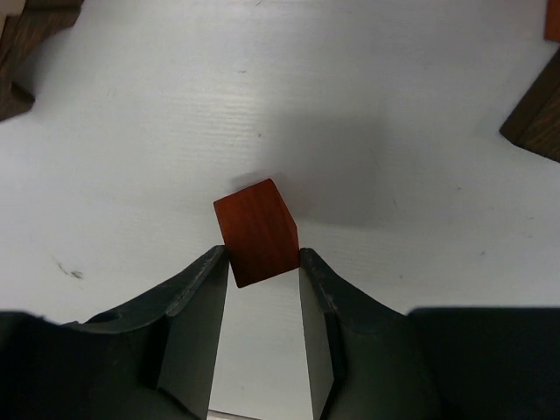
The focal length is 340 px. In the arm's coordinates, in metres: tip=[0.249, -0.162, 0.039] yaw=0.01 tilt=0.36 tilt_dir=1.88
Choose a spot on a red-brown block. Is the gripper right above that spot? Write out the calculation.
Red-brown block: at (257, 225)
Going straight down, the gripper lands at: (264, 254)
Gap right in the picture ~ -0.003 m
Gap up in the picture ~ 0.013 m
Picture right, in the arm's axes = (cos(yaw), sin(yaw)) = (cos(0.01), sin(0.01)) = (1.000, 0.010)
Picture up, in the arm's axes = (-sin(yaw), cos(yaw)) = (-0.010, 1.000)
Move = gap right * picture right + gap up * picture up = -0.003 * (1.000, 0.010) + 0.013 * (-0.010, 1.000) = (-0.003, 0.013) m
Goal = tip + move = (0.249, -0.162) + (-0.003, 0.013) = (0.246, -0.149) m
Distance to move = sqrt((-0.003)**2 + 0.013**2) = 0.013 m
Lined up (within 0.02 m)? 0.013 < 0.02, so yes
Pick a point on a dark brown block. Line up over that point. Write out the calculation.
Dark brown block: at (531, 127)
Going straight down, the gripper lands at: (264, 254)
Gap right in the picture ~ 0.093 m
Gap up in the picture ~ 0.058 m
Picture right, in the arm's axes = (cos(yaw), sin(yaw)) = (cos(0.01), sin(0.01)) = (1.000, 0.010)
Picture up, in the arm's axes = (-sin(yaw), cos(yaw)) = (-0.010, 1.000)
Move = gap right * picture right + gap up * picture up = 0.093 * (1.000, 0.010) + 0.058 * (-0.010, 1.000) = (0.092, 0.059) m
Goal = tip + move = (0.249, -0.162) + (0.092, 0.059) = (0.341, -0.103) m
Distance to move = sqrt(0.092**2 + 0.059**2) = 0.109 m
Lined up to begin with (within 0.02 m)? 0.109 >= 0.02, so no
